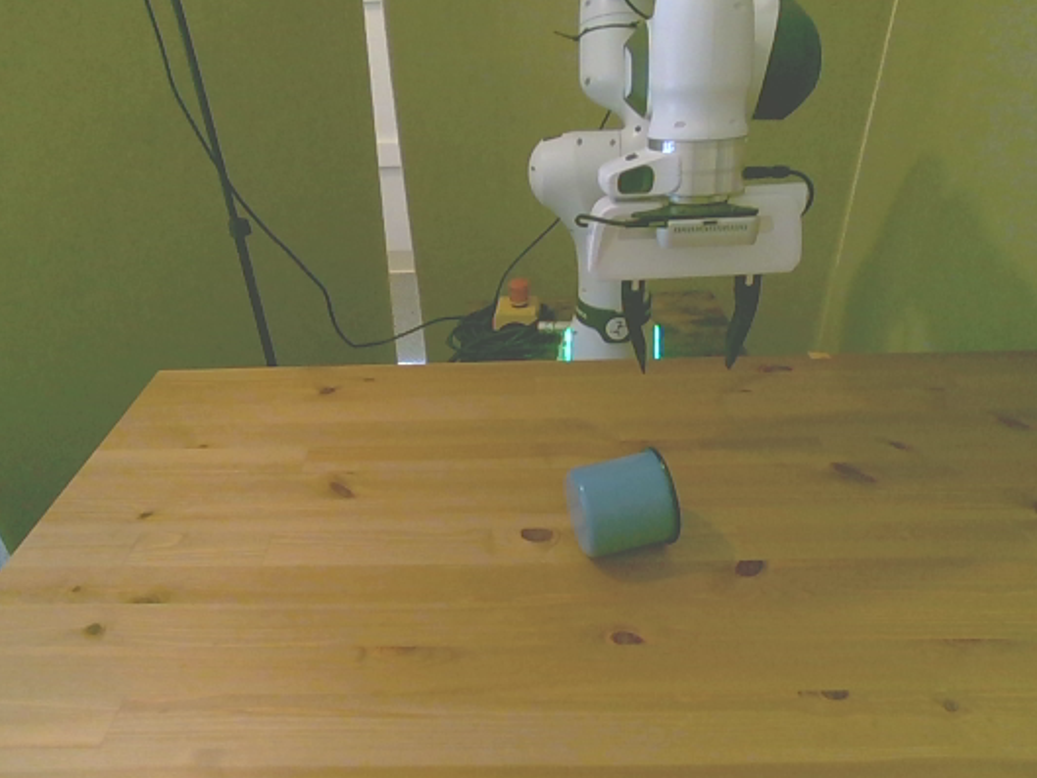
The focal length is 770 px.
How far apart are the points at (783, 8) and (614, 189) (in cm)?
23.6
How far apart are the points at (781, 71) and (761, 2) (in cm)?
8.6
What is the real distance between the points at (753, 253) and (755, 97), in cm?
14.5
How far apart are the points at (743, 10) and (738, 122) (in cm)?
8.3
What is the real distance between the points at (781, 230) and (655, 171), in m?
0.13
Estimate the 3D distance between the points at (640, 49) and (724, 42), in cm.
9.1
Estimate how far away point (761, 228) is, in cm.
70.3
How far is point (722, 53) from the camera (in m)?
0.61
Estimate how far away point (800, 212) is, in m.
0.69
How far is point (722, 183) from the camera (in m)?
0.66
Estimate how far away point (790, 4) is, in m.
0.71
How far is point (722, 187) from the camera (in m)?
0.66
